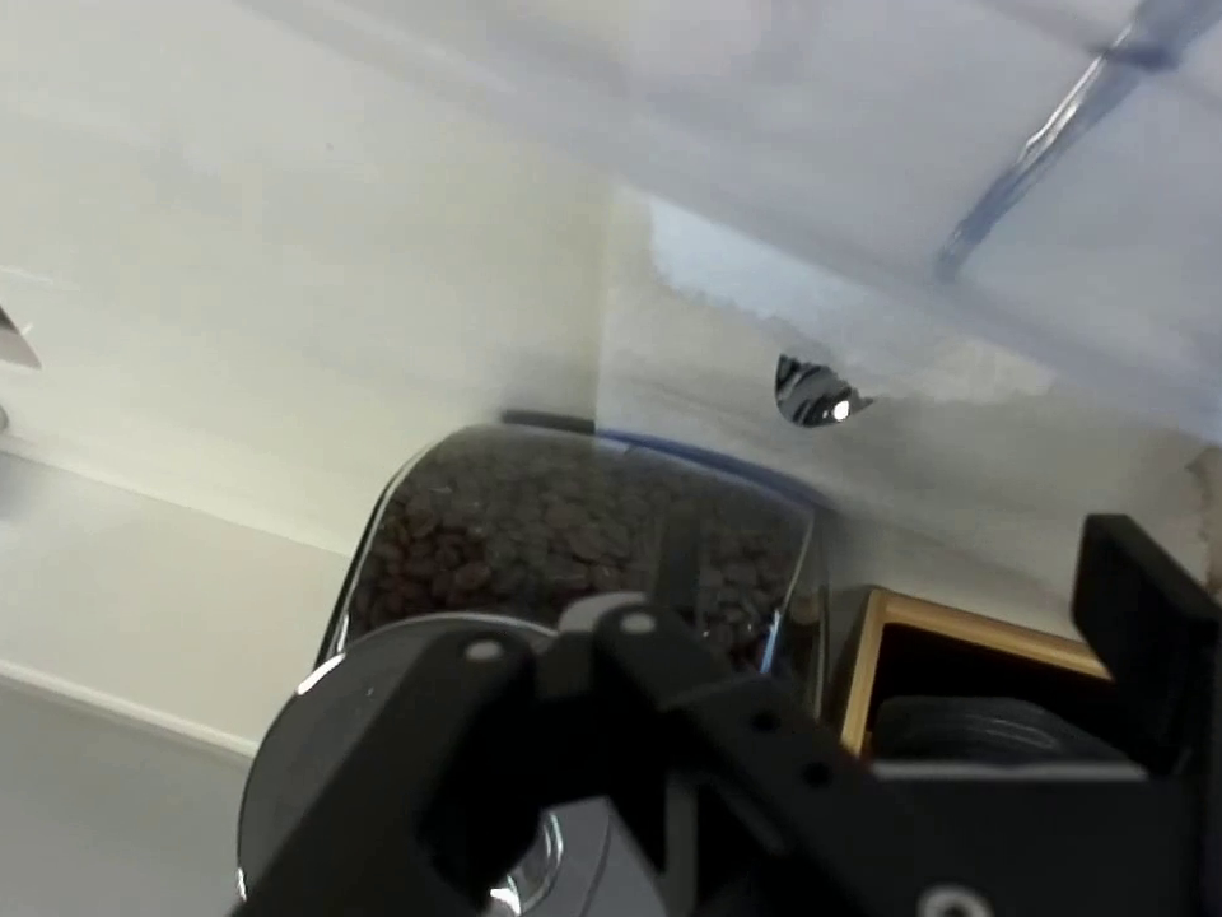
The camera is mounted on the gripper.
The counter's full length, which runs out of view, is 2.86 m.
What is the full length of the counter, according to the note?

The counter's full length is 2.86 m.

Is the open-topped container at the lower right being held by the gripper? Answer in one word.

No

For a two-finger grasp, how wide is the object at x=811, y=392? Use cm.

I'd estimate 1.9 cm.

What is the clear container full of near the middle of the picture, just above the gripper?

Dark brown coffee beans

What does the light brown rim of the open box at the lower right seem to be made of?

The rim seems to be made of wood.

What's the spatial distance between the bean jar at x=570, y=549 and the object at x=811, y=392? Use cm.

I get 8.5 cm.

